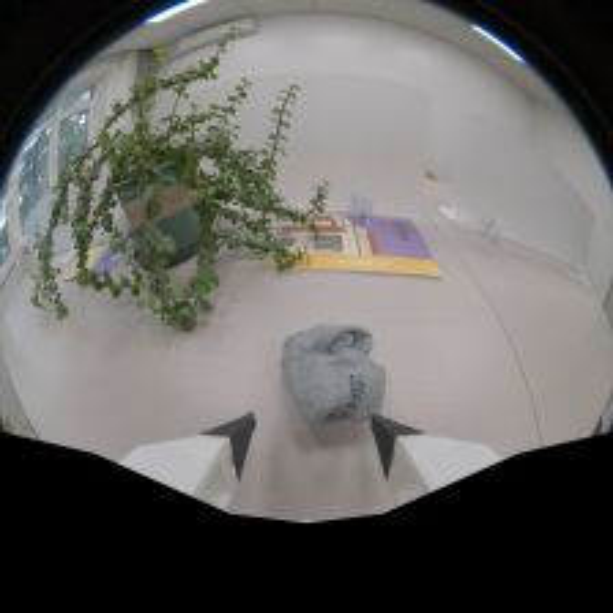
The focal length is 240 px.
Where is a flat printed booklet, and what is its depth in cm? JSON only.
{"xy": [370, 247], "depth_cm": 37.2}
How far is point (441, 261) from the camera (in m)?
0.36
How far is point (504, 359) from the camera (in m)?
0.21
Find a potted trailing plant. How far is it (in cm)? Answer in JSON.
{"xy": [165, 220], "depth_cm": 29.9}
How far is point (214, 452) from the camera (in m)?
0.08
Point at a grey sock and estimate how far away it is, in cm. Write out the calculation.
Pixel: (329, 370)
Edges: (283, 374), (384, 374)
Size in the image = 384 − 283 = 101 px
Physical size ≈ 7.7 cm
Distance from the camera = focal length × physical size ÷ size in the image = 240 × 7.7 ÷ 101 = 18.3 cm
